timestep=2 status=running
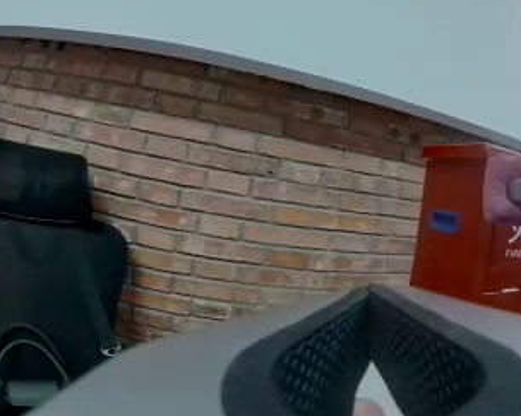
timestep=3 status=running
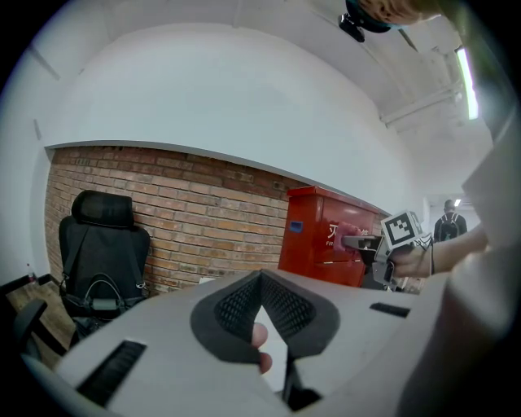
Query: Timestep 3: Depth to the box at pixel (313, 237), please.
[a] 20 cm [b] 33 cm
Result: [b]
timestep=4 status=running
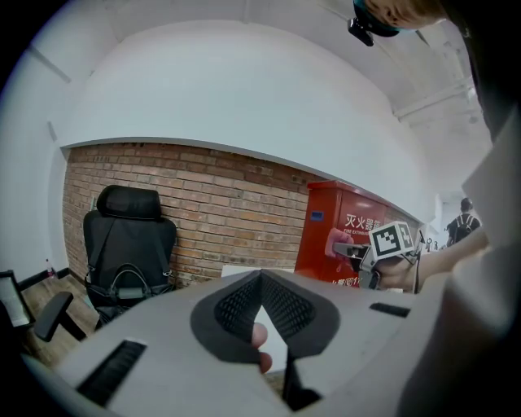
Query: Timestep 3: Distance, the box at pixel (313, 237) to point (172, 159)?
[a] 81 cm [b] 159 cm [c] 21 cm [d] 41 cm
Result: [a]
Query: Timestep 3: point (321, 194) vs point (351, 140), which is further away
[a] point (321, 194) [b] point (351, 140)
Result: [b]
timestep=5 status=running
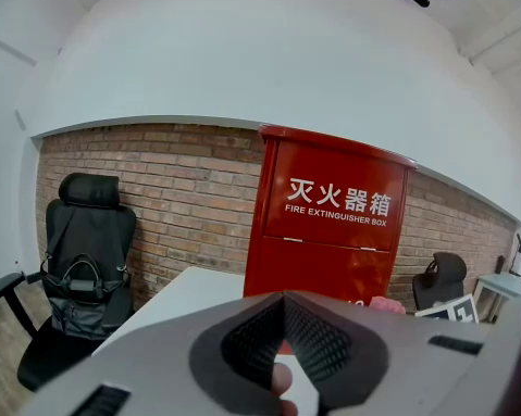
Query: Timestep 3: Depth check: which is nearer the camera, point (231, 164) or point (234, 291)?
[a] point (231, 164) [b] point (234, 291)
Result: [b]
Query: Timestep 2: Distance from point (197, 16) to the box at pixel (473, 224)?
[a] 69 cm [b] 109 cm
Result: [a]
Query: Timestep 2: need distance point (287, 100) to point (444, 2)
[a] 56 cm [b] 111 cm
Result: [a]
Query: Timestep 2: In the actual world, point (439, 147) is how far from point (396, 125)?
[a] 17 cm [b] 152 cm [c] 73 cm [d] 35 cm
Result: [d]
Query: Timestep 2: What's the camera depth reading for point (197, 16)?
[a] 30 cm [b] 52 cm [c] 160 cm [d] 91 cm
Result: [b]
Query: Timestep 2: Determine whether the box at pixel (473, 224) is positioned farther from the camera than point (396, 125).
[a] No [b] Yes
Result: [a]
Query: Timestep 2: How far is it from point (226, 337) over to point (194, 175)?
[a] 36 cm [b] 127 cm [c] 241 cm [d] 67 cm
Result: [d]
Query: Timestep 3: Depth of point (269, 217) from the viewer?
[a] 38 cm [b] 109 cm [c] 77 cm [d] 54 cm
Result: [c]
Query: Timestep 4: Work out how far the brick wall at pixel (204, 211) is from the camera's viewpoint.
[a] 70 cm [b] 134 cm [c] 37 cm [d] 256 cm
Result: [a]
